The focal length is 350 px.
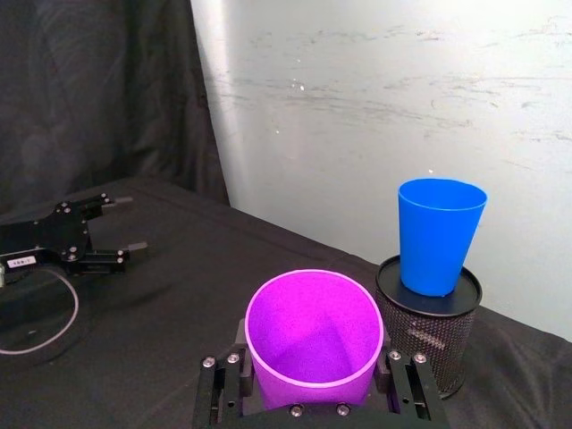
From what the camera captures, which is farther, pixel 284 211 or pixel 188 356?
pixel 284 211

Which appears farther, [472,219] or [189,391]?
[189,391]

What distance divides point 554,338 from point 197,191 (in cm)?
87.8

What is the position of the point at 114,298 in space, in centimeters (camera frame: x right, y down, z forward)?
(-21.8, 10.6, 44.7)

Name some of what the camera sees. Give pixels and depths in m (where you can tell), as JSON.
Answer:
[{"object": "purple cup", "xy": [314, 336], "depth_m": 0.170}, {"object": "blue cup", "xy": [440, 233], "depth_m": 0.250}, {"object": "black mesh pen holder", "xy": [429, 332]}]

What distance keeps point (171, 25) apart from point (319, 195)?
54.9 centimetres

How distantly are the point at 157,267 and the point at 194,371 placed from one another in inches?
8.03

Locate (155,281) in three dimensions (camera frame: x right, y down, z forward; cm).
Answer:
(-17.5, 9.1, 47.5)

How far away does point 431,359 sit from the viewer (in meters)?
0.281

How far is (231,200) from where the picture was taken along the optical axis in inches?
46.65

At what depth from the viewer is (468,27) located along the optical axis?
0.564 meters

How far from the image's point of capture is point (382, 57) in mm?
675

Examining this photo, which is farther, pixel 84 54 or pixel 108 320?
pixel 84 54

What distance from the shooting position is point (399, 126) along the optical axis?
70.2cm

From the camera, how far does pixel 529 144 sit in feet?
1.863

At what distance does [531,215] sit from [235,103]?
2.484 ft

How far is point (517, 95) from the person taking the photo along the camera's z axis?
55.5cm

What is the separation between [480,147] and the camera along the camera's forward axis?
2.027 ft
